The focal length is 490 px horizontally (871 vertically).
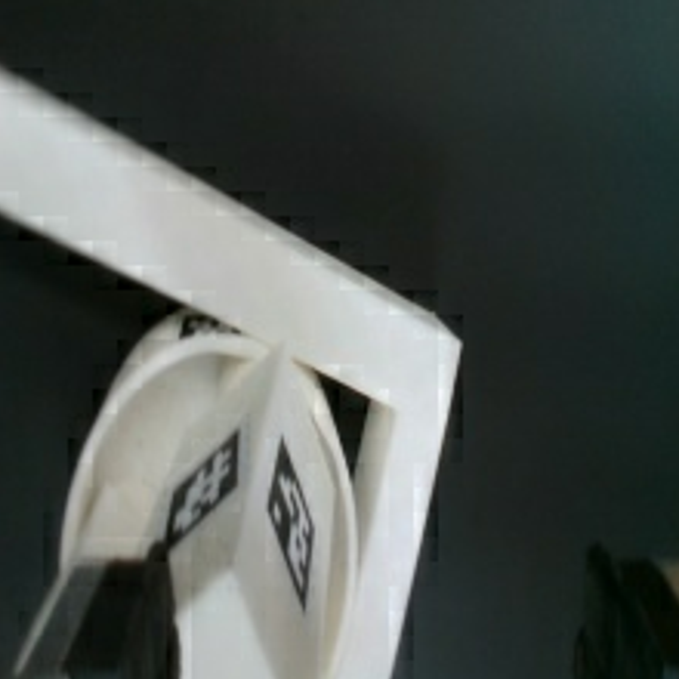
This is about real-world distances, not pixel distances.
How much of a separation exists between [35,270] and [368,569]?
135 mm

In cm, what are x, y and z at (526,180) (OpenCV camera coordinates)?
(7.9, -3.8, 20.6)

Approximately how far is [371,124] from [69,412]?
0.130m

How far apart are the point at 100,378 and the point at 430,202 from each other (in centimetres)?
13.4

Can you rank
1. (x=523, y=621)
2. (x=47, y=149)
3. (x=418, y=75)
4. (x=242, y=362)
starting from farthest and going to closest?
1. (x=523, y=621)
2. (x=418, y=75)
3. (x=242, y=362)
4. (x=47, y=149)

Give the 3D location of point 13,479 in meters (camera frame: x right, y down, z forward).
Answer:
(-0.122, 0.030, 0.185)

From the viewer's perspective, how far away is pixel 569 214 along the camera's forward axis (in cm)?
21.1

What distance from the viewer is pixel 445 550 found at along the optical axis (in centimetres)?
22.3

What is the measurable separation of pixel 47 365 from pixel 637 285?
24.8 centimetres

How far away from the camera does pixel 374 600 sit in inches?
7.27

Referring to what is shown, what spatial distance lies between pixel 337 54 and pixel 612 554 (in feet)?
0.622

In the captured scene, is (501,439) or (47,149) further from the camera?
(501,439)

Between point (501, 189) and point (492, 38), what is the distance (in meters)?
0.034

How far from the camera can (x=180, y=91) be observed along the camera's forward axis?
17.7 centimetres

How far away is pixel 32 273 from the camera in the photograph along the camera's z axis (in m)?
0.176

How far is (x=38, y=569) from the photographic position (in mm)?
191

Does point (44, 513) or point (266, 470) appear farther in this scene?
point (44, 513)

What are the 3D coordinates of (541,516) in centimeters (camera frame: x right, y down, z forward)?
(9.5, 4.7, 23.0)

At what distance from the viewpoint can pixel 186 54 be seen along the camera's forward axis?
176 mm

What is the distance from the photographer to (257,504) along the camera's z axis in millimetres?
112

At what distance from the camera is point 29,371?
181 mm

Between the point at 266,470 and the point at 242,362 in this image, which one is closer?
the point at 266,470

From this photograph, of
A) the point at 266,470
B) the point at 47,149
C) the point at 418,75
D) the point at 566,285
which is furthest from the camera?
the point at 566,285
